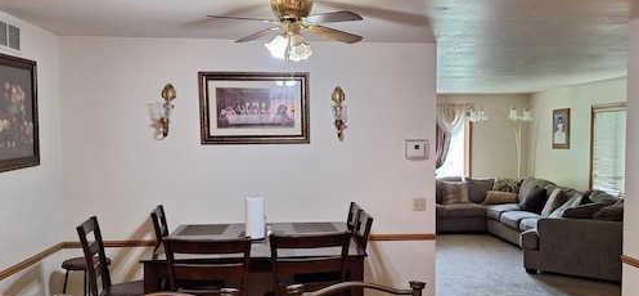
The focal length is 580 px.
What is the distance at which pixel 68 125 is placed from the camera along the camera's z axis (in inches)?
168

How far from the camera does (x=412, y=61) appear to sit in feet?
14.3

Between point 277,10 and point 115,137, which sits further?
point 115,137

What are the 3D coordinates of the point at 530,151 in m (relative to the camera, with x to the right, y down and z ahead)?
(3.62, 0.05, 9.81)

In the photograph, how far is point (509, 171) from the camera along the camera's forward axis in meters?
9.95

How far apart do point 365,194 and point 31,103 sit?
91.9 inches

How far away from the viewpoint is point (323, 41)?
4.32 m

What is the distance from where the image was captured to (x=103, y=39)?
424 cm

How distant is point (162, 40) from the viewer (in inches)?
168

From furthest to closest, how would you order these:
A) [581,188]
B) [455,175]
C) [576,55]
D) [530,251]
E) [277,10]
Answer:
[455,175], [581,188], [530,251], [576,55], [277,10]

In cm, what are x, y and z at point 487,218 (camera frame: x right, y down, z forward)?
(252, 105, 858)

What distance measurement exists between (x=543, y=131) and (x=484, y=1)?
697 cm

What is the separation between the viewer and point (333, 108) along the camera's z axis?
4.35 metres

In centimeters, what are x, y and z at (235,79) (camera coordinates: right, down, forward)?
(-61, -50, 432)

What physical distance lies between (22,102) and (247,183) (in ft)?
5.09

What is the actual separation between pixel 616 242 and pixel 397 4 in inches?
158

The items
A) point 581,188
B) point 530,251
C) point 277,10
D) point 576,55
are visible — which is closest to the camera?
point 277,10

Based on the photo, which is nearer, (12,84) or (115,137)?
(12,84)

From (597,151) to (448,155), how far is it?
282 cm

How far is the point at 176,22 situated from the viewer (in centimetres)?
361

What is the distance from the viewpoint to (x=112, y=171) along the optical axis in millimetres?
4303

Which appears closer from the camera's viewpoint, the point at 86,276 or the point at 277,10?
the point at 277,10

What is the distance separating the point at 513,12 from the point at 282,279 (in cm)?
237
